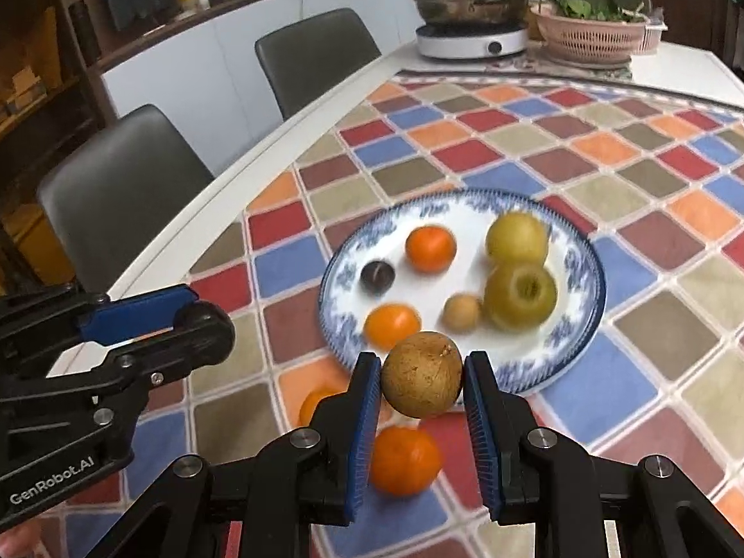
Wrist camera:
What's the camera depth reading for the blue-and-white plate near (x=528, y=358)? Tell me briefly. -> 23.7 centimeters.
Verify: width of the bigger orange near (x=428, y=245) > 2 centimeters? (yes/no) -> yes
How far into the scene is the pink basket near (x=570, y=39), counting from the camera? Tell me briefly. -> Looks like 60.6 centimeters.
